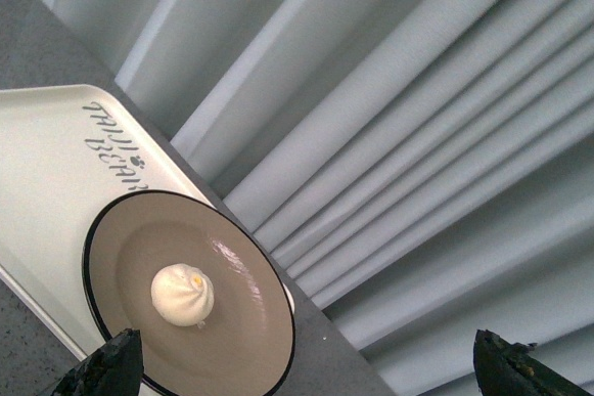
Input: If the goal is to get the bun farther from the photo's vertical midline, should I tap its right or left side?
Output: right
Input: Left or right: which direction should I push the tray at pixel (21,164) to close its gap with the photo's centre line?
Output: right
